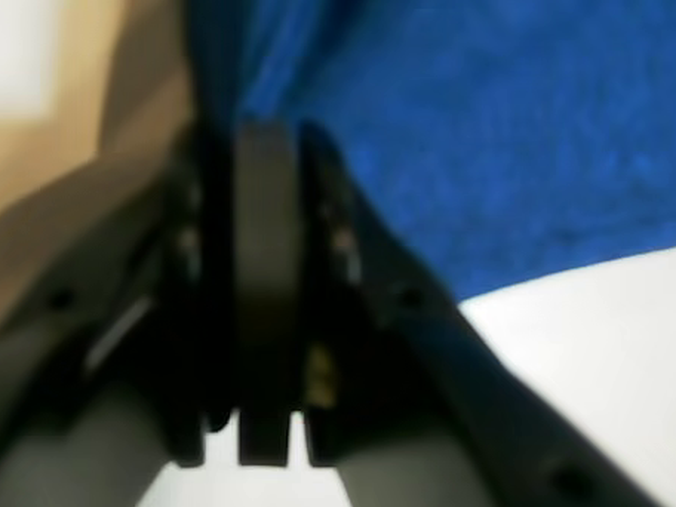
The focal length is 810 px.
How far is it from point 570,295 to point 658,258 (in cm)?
2.3

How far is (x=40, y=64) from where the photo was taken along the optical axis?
117 mm

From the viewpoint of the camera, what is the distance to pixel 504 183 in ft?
0.507

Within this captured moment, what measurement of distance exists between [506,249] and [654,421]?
5.5 cm

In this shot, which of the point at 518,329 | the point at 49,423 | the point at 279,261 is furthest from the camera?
the point at 518,329

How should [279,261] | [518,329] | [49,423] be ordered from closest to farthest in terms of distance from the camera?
[49,423] → [279,261] → [518,329]

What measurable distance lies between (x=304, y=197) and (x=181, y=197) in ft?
0.053

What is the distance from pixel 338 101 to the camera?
0.140 metres

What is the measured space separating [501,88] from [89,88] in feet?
0.249

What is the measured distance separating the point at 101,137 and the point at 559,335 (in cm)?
9.5

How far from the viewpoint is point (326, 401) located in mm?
100

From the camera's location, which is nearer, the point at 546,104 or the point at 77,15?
the point at 77,15

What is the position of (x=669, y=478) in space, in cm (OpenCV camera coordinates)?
(6.9, 4.7, 18.1)

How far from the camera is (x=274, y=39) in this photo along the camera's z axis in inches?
5.04

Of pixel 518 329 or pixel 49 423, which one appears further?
pixel 518 329

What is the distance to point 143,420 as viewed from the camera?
93mm

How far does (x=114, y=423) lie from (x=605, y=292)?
11.2 centimetres

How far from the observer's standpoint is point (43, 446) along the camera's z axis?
68mm

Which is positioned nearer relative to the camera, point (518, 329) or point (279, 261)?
point (279, 261)

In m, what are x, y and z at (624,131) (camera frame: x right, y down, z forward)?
(0.055, -0.024, 0.164)

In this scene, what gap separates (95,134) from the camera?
121 millimetres

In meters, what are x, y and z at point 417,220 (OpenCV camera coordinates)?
(0.014, -0.006, 0.148)

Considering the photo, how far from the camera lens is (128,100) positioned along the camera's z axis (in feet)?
0.404
